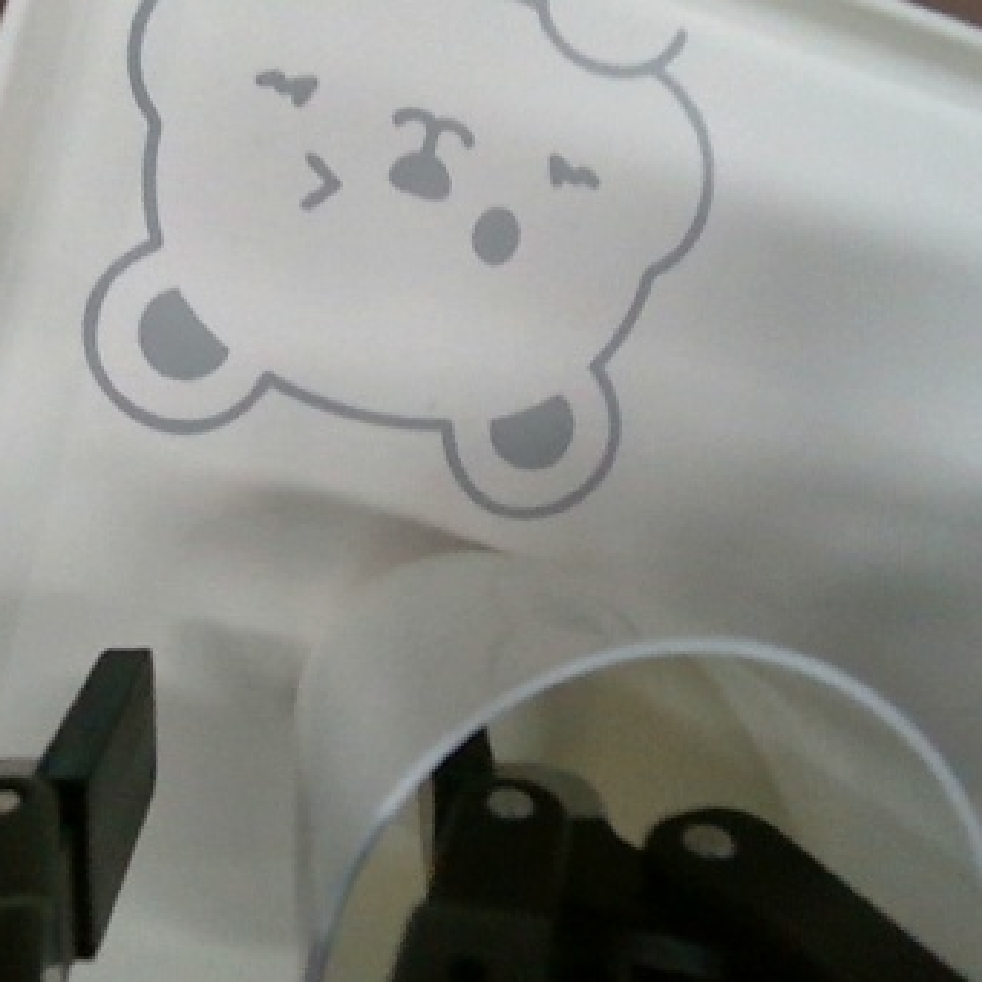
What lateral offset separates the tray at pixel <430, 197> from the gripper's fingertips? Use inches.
0.9 in to the right or so.
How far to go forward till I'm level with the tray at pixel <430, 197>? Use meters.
Looks like 0.031 m.
